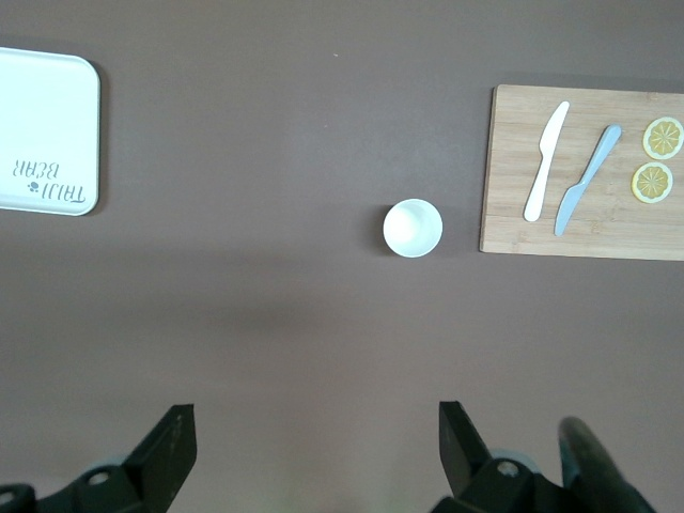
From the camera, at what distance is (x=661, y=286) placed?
0.635m

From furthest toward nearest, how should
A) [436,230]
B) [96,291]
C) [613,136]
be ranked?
[96,291] → [613,136] → [436,230]

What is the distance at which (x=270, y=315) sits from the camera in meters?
0.633

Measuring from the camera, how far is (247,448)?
664 mm

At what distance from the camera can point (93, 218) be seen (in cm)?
60.7

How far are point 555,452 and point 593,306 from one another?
0.823 ft

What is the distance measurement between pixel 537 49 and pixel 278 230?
45.2cm

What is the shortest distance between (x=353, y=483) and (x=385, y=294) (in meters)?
0.322

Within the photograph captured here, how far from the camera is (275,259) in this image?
62.0 centimetres

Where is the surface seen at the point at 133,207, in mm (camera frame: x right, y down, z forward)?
(-311, -74, 606)

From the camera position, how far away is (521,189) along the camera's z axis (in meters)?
0.596

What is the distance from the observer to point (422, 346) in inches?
25.34

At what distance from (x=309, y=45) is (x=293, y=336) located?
42.4 centimetres

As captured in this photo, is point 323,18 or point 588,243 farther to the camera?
point 588,243

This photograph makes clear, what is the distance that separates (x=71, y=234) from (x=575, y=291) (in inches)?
30.26

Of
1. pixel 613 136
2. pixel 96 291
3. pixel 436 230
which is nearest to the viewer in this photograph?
pixel 436 230

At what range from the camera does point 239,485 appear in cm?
67.3

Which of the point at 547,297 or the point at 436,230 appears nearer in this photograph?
the point at 436,230

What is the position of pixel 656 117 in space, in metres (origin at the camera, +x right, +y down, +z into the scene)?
(0.448, -0.202, 0.587)

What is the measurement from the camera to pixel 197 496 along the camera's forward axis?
67.4 centimetres

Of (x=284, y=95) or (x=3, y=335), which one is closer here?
(x=284, y=95)

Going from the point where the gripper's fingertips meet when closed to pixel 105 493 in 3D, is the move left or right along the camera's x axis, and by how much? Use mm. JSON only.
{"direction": "left", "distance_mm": 46}

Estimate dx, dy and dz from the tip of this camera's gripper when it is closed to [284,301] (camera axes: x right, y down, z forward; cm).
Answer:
(-8.0, 0.7, 46.6)

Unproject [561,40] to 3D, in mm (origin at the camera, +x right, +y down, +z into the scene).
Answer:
(308, -310, 581)

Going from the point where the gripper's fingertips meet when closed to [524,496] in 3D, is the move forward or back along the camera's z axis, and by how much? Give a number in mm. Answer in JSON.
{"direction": "back", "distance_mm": 69}

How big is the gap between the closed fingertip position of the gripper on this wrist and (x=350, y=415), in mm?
530

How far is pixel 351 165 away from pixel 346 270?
0.156 metres
